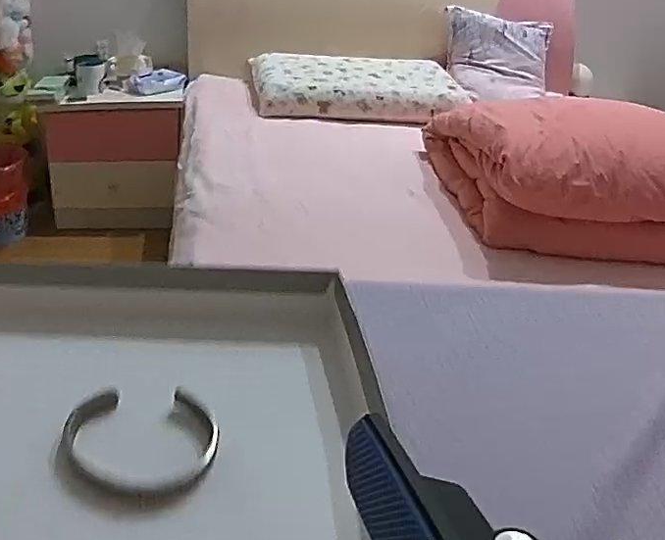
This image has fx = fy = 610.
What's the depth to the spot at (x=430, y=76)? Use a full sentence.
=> Measured from the camera, the spot at (x=430, y=76) is 1.890 m away.
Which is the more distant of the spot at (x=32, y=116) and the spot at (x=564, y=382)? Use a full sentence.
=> From the camera's viewpoint, the farther of the spot at (x=32, y=116) and the spot at (x=564, y=382) is the spot at (x=32, y=116).
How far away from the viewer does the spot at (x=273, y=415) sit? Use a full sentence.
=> The distance between the lens and the spot at (x=273, y=415) is 0.279 m.
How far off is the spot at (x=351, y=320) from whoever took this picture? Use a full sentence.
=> The spot at (x=351, y=320) has a depth from the camera of 0.306 m.
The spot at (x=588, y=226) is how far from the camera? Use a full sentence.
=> The camera is separated from the spot at (x=588, y=226) by 1.130 m.
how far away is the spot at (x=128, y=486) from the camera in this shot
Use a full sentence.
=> The camera sees the spot at (x=128, y=486) at a depth of 0.219 m.
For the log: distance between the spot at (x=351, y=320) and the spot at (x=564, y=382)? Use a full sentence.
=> The vector from the spot at (x=351, y=320) to the spot at (x=564, y=382) has a length of 0.133 m.
